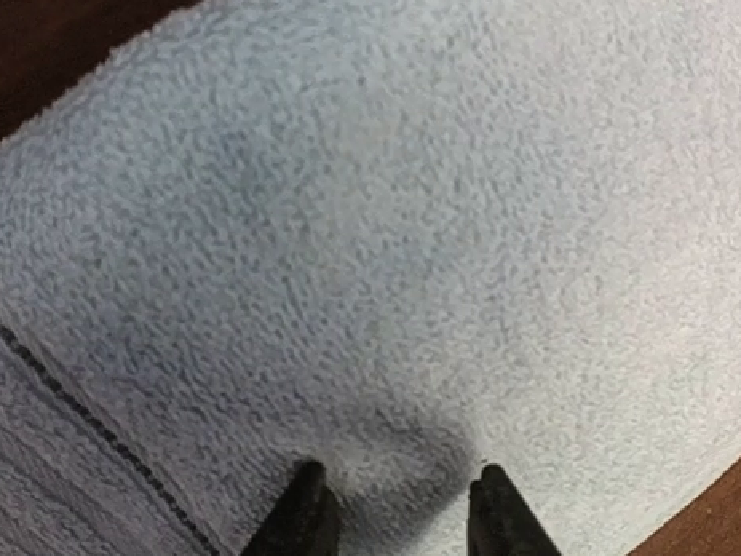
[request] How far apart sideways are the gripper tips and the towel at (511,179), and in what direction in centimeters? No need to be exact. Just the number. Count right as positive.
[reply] +2
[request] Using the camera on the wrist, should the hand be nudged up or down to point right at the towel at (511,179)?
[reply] up
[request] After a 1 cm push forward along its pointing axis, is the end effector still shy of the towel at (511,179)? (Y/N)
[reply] Y.
